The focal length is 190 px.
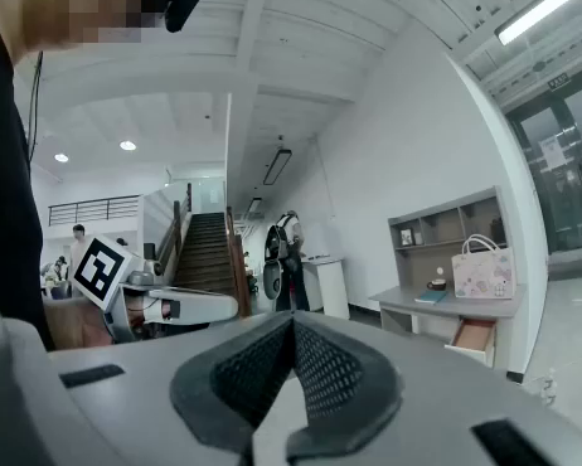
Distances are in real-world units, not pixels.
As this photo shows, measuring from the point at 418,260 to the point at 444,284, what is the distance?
340 millimetres

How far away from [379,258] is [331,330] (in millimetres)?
1940

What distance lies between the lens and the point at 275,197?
15.262ft

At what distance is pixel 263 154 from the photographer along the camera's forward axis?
3.036 m

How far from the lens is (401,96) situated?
1259mm

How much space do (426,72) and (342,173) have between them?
4.638ft

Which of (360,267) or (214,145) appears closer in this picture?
(360,267)

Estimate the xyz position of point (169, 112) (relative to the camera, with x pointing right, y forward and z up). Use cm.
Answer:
(-172.7, 212.0, 164.8)

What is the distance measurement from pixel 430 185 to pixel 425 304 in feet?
2.827

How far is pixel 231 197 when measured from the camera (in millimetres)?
4159

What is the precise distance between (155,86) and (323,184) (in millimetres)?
2268

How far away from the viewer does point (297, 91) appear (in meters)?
1.821

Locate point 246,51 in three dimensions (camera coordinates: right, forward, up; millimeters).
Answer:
(-382, 1134, 1456)

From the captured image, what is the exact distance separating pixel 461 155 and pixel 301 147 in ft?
8.079

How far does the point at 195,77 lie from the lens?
1.205m

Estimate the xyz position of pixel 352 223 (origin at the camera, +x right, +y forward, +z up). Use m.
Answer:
(0.717, 2.159, 0.107)

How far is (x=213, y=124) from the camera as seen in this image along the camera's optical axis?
2551 mm

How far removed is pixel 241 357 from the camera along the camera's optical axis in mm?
71

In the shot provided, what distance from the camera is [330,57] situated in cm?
136.6

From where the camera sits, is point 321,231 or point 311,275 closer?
point 311,275

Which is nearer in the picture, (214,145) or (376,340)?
(376,340)

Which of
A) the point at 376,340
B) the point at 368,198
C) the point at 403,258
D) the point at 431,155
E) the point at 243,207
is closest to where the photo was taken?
the point at 376,340

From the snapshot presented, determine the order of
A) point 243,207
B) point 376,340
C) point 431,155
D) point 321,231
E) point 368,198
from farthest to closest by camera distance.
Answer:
point 243,207
point 321,231
point 368,198
point 431,155
point 376,340
